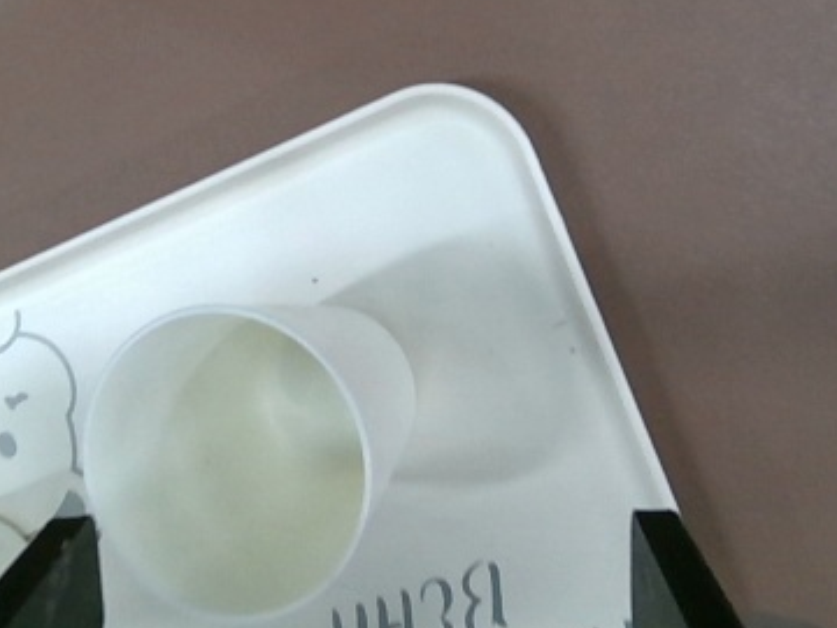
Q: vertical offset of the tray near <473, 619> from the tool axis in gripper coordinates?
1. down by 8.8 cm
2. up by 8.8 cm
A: 1
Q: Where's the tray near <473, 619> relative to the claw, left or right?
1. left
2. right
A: 2
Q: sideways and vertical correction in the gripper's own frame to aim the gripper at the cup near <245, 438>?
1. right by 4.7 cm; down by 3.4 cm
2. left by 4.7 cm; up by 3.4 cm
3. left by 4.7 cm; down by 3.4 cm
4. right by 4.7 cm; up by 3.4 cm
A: 3
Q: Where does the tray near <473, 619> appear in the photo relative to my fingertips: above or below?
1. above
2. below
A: 2
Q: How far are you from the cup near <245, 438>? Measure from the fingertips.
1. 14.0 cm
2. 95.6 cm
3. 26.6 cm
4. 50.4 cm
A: 1
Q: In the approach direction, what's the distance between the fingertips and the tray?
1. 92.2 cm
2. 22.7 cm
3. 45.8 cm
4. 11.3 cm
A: 4
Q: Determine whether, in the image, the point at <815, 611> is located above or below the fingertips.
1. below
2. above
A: 1
